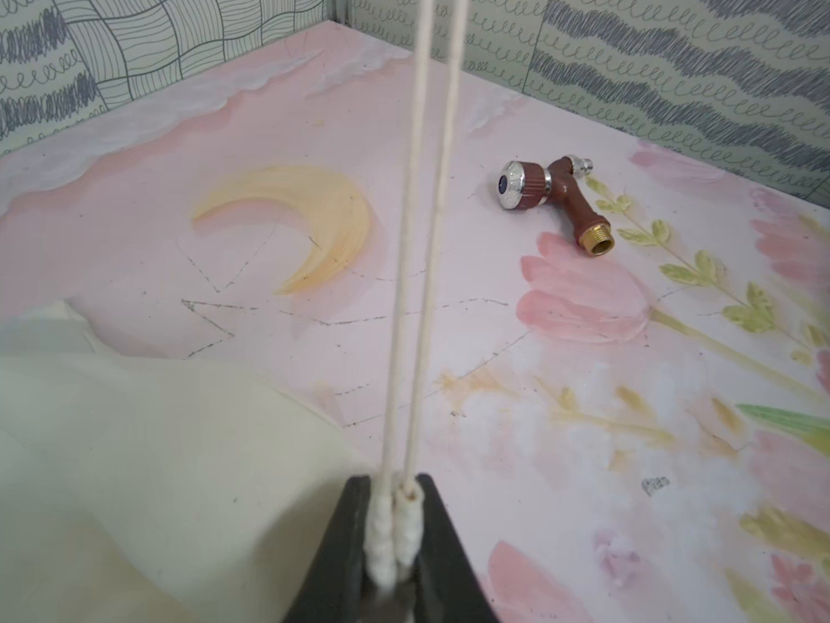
Q: how do i move the hand so it points straight at the brown tap fitting at (x=550, y=190), left/right and up/down
I need it in cm.
A: 14.3 cm to the right; 0.7 cm up.
Q: From the tips of the fingers, how far forward along the approach axis is the brown tap fitting at (x=550, y=190)? I need it in cm.
A: 26.9 cm.
